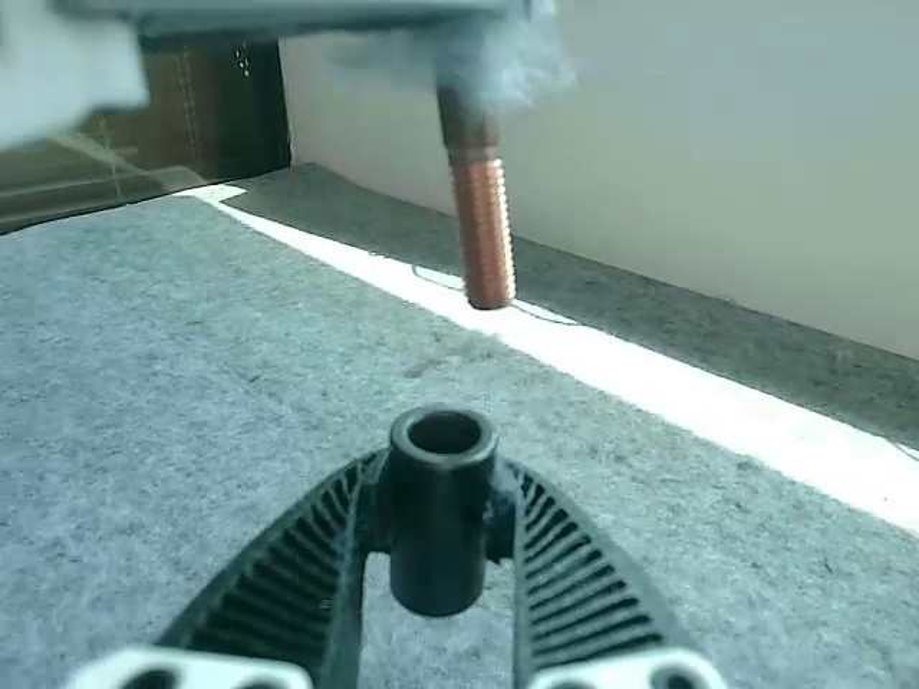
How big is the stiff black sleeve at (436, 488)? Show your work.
Physical size ≈ 3.9 cm
Endpoints: (422, 613), (447, 405)
Size in pixels = √((447 − 422)² + (613 − 405)²) = 209 px
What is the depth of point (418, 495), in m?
0.110
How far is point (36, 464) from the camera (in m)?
0.320
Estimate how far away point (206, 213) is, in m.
0.632
